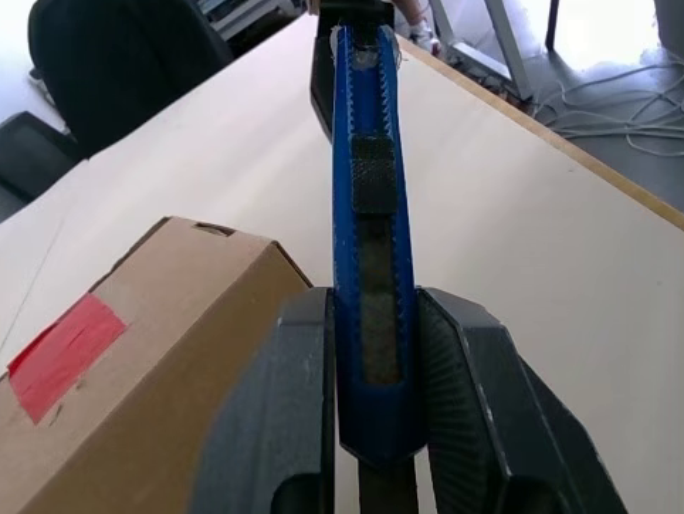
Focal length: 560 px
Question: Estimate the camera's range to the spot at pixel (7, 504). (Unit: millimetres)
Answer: Roughly 147 mm

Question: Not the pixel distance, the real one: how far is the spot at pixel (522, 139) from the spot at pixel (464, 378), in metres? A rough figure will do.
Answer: Roughly 0.29 m

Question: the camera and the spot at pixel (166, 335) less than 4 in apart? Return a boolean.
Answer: False

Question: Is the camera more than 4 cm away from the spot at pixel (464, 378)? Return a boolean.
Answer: True

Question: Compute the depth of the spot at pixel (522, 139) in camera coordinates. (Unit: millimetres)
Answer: Roughly 334 mm

